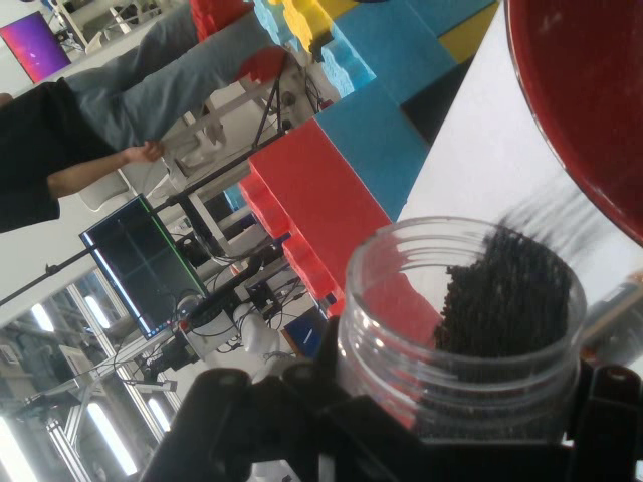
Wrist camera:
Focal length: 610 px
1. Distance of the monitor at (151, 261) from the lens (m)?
2.34
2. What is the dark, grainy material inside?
The dark, grainy material is inside the clear jar.
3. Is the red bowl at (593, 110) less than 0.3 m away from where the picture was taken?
yes
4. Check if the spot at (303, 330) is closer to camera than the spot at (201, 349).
no
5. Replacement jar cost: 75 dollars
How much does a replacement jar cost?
75 dollars
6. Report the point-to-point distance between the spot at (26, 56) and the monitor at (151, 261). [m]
1.88
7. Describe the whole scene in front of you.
You are looking at a tilted view of a workspace, with a clear jar holding dark granular material between black gripper fingers. A red bowl and large red, blue and yellow blocks are nearby on or around a white surface. Behind them are a person in a dark top, a screen, cables and bright strip lights.
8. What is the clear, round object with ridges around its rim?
It is a transparent jar with a threaded neck.
